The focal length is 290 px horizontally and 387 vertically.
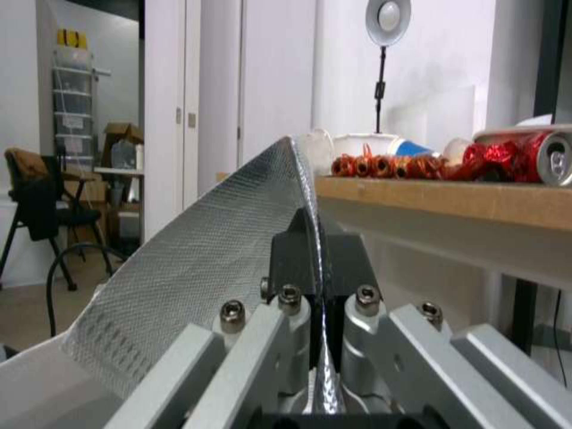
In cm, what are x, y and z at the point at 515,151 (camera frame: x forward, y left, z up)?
(39.0, -31.0, 6.6)

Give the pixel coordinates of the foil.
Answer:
(196,256)

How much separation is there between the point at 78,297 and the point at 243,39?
1.786m

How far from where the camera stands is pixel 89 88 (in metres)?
3.334

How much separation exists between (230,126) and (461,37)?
3.250 feet

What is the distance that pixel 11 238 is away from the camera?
2005 millimetres

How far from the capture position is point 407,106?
1062 mm

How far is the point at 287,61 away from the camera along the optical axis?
1.562m

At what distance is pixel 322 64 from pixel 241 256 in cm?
151.9

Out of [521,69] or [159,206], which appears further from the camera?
[159,206]

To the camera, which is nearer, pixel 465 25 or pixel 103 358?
pixel 103 358

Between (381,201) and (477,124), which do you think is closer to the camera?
(381,201)

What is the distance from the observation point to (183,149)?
3.721ft

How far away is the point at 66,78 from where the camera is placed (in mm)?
3197

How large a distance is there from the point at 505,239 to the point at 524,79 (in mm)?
841

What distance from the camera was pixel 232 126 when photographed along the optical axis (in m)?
1.439

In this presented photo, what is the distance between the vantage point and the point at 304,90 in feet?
5.315

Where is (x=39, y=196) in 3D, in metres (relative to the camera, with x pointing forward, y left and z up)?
(1.985, 1.721, 0.105)
